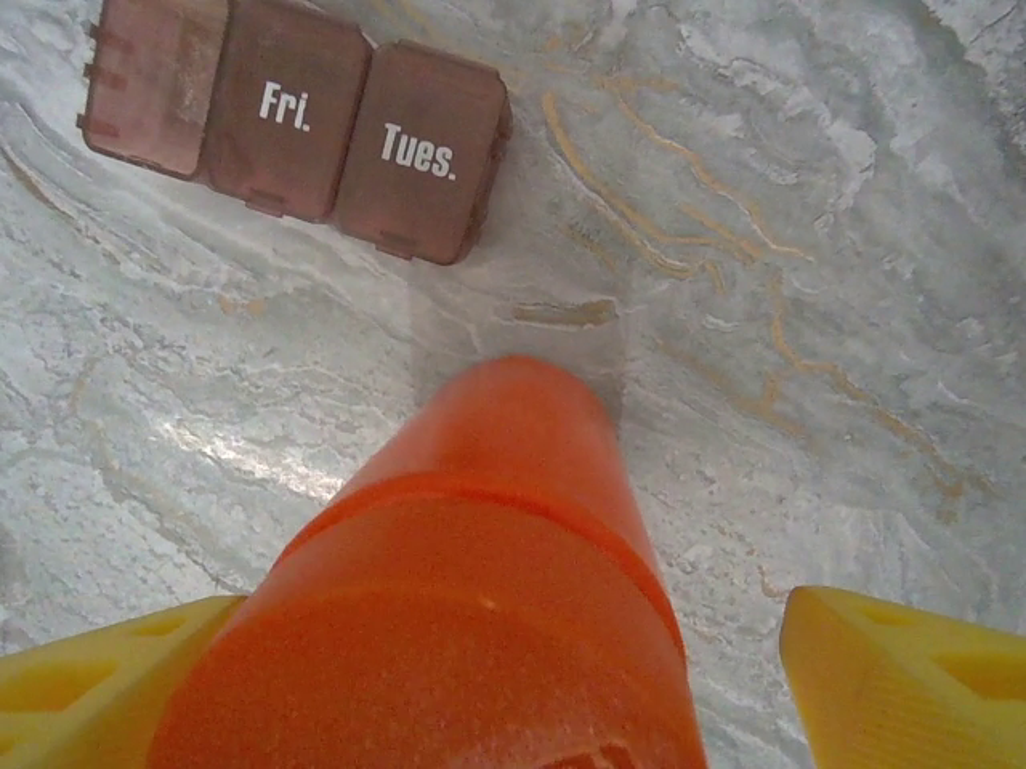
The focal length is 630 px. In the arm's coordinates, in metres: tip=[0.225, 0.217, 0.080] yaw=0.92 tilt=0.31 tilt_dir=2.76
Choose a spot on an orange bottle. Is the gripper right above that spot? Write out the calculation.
Orange bottle: pixel (497, 481)
Going straight down, the gripper lands at: (542, 487)
Offset right in the picture ≈ -0.001 m
Offset up in the picture ≈ 0.027 m
Picture right, in the arm's axes = (cos(yaw), sin(yaw)) = (cos(0.92), sin(0.92)) = (0.606, 0.796)
Picture up, in the arm's axes = (-sin(yaw), cos(yaw)) = (-0.796, 0.606)
Move = offset right * picture right + offset up * picture up = -0.001 * (0.606, 0.796) + 0.027 * (-0.796, 0.606) = (-0.022, 0.016) m
Target = tip + move = (0.225, 0.217) + (-0.022, 0.016) = (0.203, 0.233) m
Length of the move = sqrt((-0.022)^2 + 0.016^2) = 0.027 m
Lined up (within 0.02 m)? 0.027 >= 0.02, so no
